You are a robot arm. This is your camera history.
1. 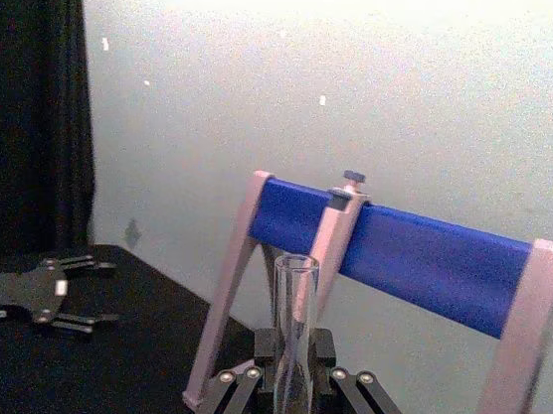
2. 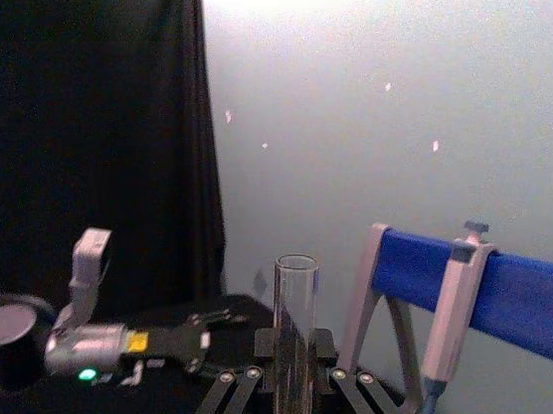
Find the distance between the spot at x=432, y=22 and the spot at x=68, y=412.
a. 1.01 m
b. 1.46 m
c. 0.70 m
c
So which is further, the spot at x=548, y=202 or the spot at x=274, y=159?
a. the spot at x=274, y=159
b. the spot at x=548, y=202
a
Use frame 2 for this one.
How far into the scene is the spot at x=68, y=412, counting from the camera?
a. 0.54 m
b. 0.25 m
a
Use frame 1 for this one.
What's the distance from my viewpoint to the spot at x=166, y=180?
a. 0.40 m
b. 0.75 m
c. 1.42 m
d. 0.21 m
b
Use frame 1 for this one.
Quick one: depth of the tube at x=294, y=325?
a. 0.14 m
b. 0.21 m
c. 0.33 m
a
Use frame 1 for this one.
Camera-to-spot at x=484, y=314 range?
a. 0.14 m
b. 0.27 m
b
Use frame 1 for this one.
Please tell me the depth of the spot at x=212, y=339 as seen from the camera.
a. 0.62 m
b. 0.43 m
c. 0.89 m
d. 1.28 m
b
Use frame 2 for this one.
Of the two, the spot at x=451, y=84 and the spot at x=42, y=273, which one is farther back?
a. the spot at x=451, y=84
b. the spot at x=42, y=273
b
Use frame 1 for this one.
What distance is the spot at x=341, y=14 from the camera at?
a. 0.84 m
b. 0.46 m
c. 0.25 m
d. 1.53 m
b
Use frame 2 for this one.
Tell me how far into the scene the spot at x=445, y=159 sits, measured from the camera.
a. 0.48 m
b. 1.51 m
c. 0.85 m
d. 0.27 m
a
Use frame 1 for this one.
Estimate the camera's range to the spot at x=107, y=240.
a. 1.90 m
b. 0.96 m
b
